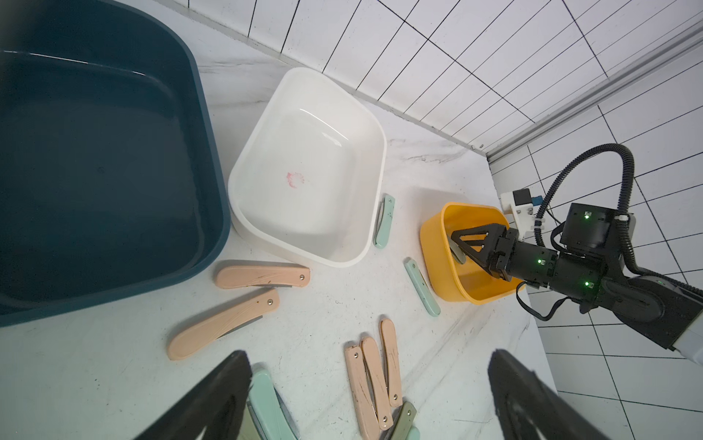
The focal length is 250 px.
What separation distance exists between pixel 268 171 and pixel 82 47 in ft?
0.617

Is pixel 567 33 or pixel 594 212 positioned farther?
pixel 567 33

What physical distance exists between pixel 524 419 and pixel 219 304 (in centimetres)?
25.8

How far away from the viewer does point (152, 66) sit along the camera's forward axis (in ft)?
0.845

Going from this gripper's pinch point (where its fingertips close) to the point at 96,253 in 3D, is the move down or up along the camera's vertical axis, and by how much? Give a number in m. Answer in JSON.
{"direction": "up", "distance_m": 0.025}

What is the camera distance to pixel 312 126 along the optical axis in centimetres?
38.5

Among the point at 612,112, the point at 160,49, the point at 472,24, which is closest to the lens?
the point at 160,49

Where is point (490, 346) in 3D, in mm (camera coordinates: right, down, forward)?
(242, 224, 473)

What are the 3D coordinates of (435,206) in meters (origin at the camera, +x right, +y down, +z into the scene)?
(0.150, -0.027, 0.512)

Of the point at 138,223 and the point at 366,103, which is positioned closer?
the point at 138,223

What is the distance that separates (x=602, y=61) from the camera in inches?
21.18

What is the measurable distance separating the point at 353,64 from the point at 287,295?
0.407 meters

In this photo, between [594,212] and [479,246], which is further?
[479,246]

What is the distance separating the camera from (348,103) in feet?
1.208

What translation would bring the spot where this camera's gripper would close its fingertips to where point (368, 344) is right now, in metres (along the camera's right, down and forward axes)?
(0.006, 0.097, 0.220)

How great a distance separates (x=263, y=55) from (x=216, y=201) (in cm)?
26.9

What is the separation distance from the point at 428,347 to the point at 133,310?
362mm

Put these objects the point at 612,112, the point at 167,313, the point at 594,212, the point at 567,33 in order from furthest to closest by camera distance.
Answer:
the point at 612,112 > the point at 567,33 > the point at 594,212 > the point at 167,313

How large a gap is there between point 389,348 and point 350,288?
9.1 cm

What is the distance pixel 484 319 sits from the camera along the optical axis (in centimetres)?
48.7

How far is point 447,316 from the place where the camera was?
1.410ft

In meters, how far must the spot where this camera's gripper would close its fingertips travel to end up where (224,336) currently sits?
0.205

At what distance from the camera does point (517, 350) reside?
519mm

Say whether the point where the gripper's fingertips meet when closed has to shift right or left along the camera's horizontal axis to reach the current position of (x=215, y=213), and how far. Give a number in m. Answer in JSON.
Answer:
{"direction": "left", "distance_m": 0.139}

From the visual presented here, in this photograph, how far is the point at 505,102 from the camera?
615 millimetres

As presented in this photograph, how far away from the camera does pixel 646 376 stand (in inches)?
19.92

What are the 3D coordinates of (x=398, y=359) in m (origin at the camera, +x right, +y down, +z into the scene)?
(0.046, 0.175, 0.333)
